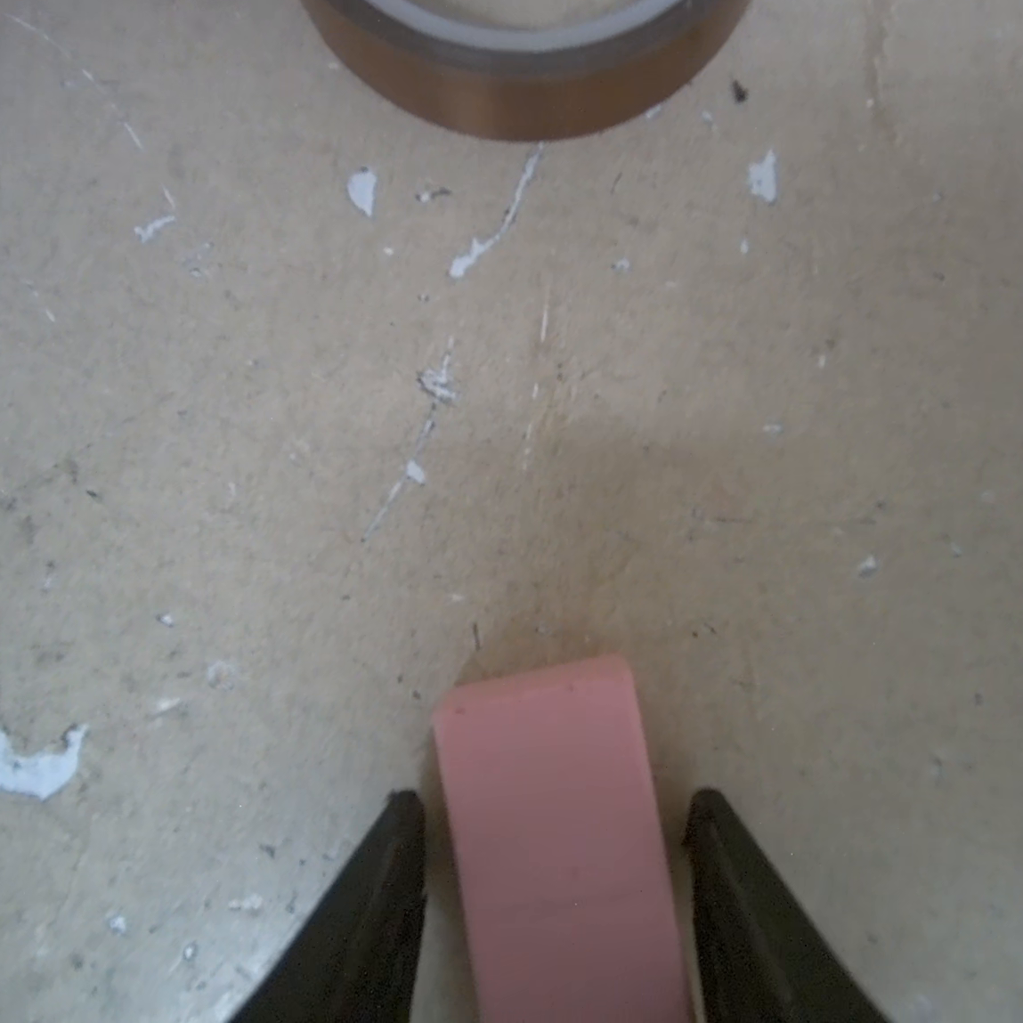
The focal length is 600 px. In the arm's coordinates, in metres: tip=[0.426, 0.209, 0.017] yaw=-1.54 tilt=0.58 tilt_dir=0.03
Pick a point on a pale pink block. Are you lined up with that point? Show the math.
Pale pink block: pixel (542, 742)
Where the gripper would land: (549, 830)
Error right in the image ≈ -0.001 m
Error up in the image ≈ 0.015 m
Image right, in the arm's axes = (cos(yaw), sin(yaw)) = (cos(-1.54), sin(-1.54)) = (0.031, -1.000)
Image up, in the arm's axes = (-sin(yaw), cos(yaw)) = (1.000, 0.031)
Move = error right × image right + error up × image up = -0.001 × (0.031, -1.000) + 0.015 × (1.000, 0.031) = (0.015, 0.001) m
Target = tip + move = (0.426, 0.209) + (0.015, 0.001) = (0.441, 0.210) m
Distance to move = √(0.015² + 0.001²) = 0.015 m
Lined up (within 0.02 m)? 0.015 < 0.02, so yes
